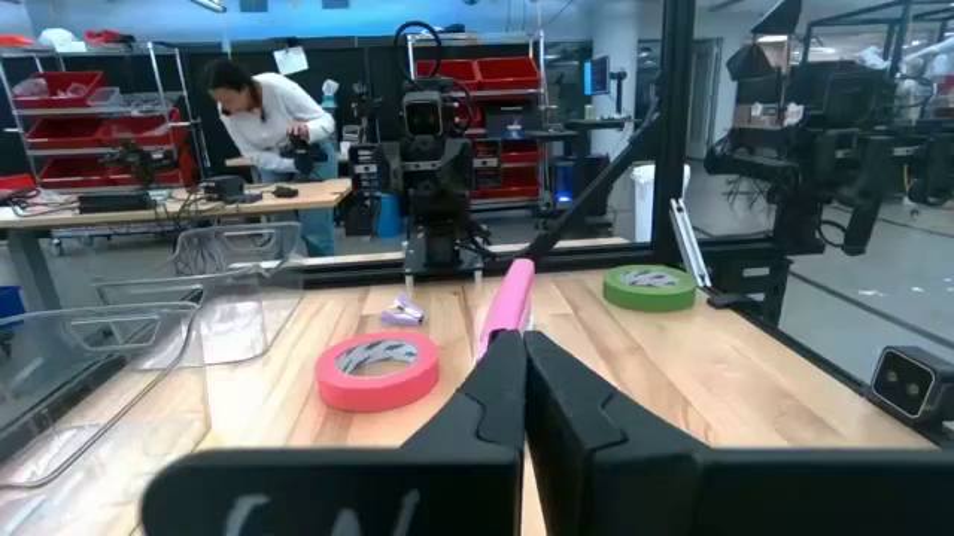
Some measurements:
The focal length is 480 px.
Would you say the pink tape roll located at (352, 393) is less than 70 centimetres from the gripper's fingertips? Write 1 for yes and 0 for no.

1

